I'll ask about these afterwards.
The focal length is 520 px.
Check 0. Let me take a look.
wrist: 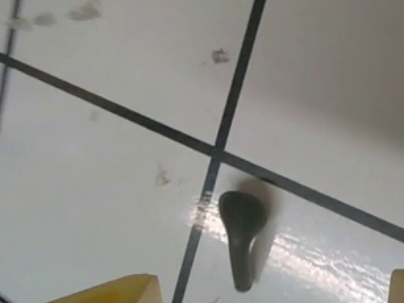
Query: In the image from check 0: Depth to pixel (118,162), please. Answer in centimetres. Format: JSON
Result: {"answer_cm": 19.2}
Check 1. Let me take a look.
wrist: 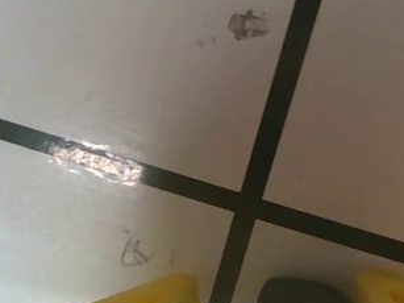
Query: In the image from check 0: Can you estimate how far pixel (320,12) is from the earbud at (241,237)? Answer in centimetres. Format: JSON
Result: {"answer_cm": 7.2}
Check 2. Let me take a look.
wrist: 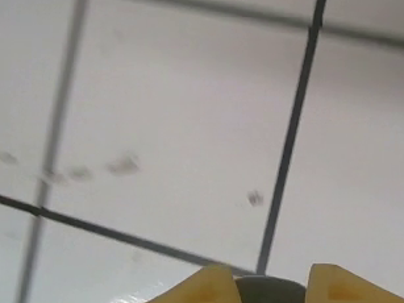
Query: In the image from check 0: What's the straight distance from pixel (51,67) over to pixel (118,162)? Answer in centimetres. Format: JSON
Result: {"answer_cm": 4.5}
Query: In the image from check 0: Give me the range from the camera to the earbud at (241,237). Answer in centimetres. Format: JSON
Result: {"answer_cm": 16.3}
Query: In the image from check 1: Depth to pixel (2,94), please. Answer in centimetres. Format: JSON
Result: {"answer_cm": 9.5}
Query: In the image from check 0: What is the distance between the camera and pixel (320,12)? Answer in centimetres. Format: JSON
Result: {"answer_cm": 14.4}
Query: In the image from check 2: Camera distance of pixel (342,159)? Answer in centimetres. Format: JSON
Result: {"answer_cm": 19.2}
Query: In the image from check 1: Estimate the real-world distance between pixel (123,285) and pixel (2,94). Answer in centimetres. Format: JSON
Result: {"answer_cm": 4.2}
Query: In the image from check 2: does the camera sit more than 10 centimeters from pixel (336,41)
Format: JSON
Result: {"answer": true}
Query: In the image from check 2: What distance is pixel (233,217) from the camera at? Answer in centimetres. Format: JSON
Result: {"answer_cm": 20.8}
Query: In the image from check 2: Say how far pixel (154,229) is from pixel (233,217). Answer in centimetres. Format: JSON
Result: {"answer_cm": 3.4}
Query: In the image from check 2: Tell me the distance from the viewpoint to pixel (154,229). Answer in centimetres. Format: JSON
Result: {"answer_cm": 21.9}
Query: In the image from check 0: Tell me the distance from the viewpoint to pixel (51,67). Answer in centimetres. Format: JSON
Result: {"answer_cm": 20.1}
